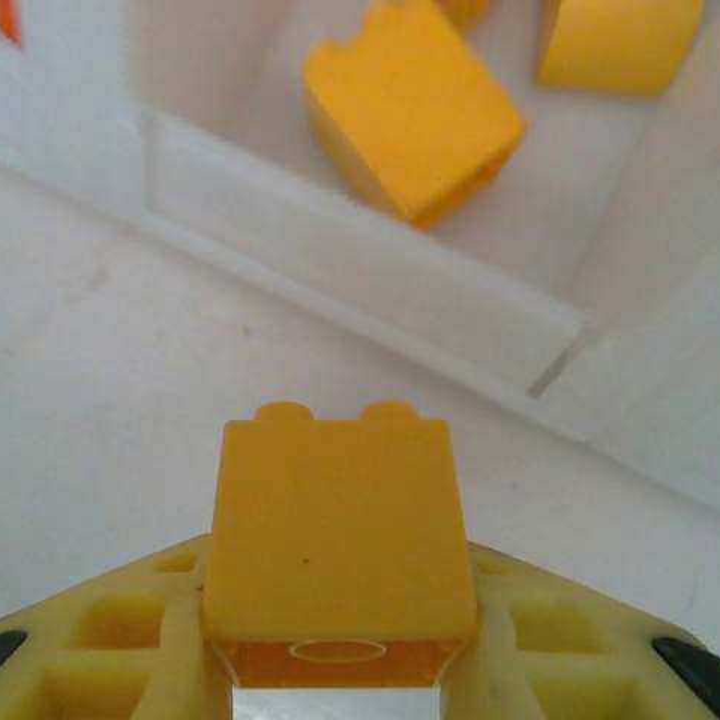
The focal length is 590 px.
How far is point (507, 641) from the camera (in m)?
0.064
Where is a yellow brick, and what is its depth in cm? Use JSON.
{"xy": [341, 518], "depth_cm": 7.2}
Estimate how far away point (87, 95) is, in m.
0.108
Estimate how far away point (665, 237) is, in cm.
10.6
